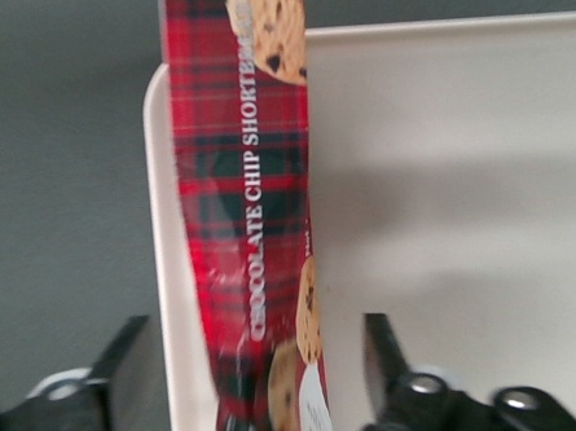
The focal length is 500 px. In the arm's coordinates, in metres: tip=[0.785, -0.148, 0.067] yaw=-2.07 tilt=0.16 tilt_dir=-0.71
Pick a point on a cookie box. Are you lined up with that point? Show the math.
Cookie box: pixel (242, 184)
Going straight down, the gripper lands at: (253, 326)
Offset right in the picture ≈ -0.001 m
Offset up in the picture ≈ 0.047 m
Picture right, in the arm's axes = (cos(yaw), sin(yaw)) = (cos(-2.07), sin(-2.07)) = (-0.479, -0.878)
Picture up, in the arm's axes = (-sin(yaw), cos(yaw)) = (0.878, -0.479)
Move = offset right * picture right + offset up * picture up = -0.001 * (-0.479, -0.878) + 0.047 * (0.878, -0.479) = (0.042, -0.022) m
New position = tip + move = (0.785, -0.148) + (0.042, -0.022) = (0.827, -0.170) m
Length of the move = sqrt(0.042^2 + (-0.022)^2) = 0.047 m
Lined up (within 0.02 m)? 0.047 >= 0.02, so no
